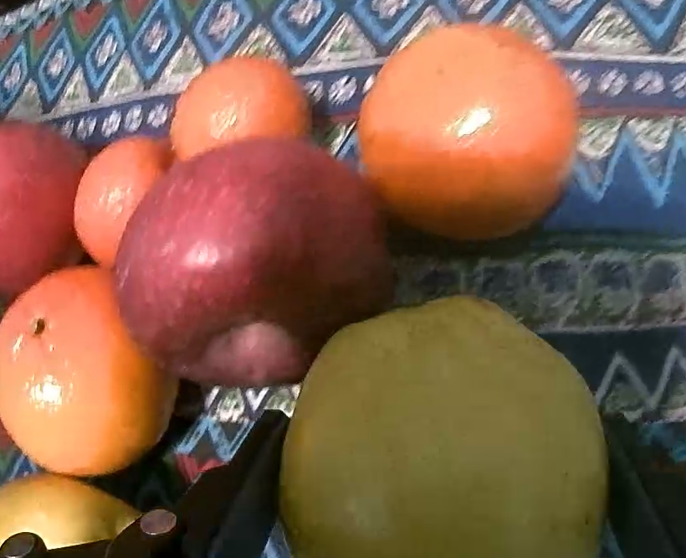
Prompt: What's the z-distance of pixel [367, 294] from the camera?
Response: It's about 12.8 centimetres away.

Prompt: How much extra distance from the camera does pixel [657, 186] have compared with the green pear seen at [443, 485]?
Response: 7.3 centimetres behind.

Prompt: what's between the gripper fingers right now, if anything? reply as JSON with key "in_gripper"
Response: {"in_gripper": "large yellow-green fruit"}

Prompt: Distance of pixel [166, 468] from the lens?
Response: 16.8 centimetres from the camera.

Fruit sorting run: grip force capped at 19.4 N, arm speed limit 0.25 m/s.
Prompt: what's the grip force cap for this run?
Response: The grip force is capped at 19.4 N.

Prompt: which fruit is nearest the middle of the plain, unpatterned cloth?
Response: Cloth isn't plain, it has zigzags and diamonds

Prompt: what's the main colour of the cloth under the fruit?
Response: Mostly blue

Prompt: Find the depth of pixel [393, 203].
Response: 13.9 centimetres or so.

